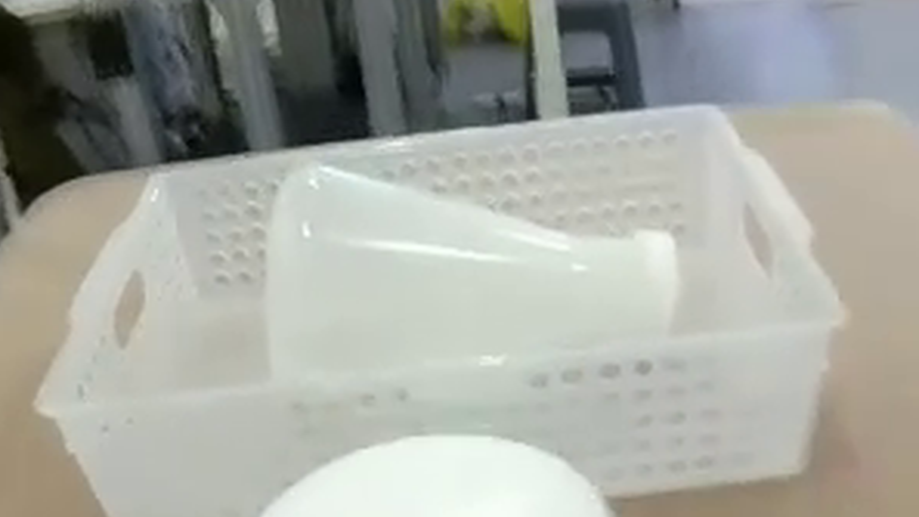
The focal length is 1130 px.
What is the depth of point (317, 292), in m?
0.429
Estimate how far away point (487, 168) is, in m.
0.538
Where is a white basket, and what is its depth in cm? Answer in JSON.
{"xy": [184, 438], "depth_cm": 38.5}
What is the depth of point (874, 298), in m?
0.505
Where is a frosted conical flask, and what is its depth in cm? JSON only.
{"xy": [385, 277], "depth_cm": 43.5}
